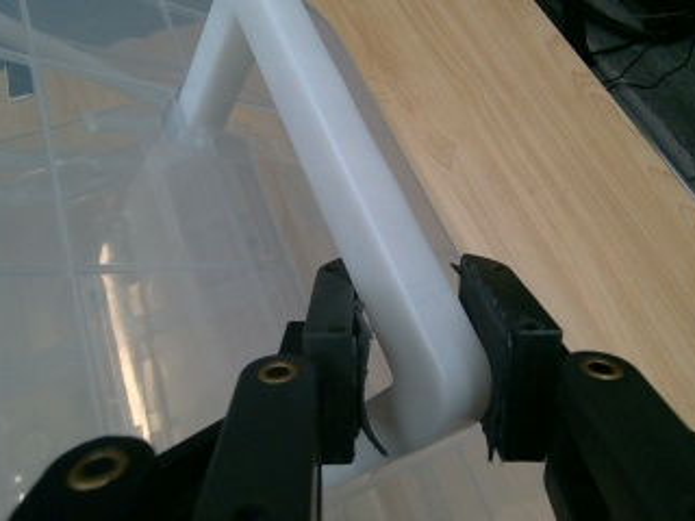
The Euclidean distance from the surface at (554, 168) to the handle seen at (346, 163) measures 36.0cm.
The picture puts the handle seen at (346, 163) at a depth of 9.9cm.
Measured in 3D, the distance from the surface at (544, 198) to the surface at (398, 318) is 34.8cm.
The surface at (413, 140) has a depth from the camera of 41.5cm.
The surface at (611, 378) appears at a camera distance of 6.5cm.
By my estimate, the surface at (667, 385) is 32.6cm from the camera.
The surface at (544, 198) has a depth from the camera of 39.1cm.
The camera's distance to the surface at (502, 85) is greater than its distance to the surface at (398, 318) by 35.6cm.
